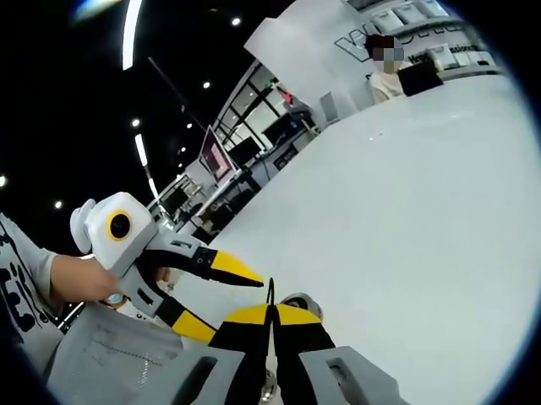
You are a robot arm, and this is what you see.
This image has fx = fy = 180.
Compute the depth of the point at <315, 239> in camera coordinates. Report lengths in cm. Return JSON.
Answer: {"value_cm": 22.8}
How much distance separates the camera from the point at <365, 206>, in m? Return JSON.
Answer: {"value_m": 0.207}
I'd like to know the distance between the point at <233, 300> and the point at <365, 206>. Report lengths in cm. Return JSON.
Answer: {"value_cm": 22.4}
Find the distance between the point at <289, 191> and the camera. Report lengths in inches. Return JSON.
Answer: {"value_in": 17.9}
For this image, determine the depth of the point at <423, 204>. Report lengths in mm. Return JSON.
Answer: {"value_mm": 136}
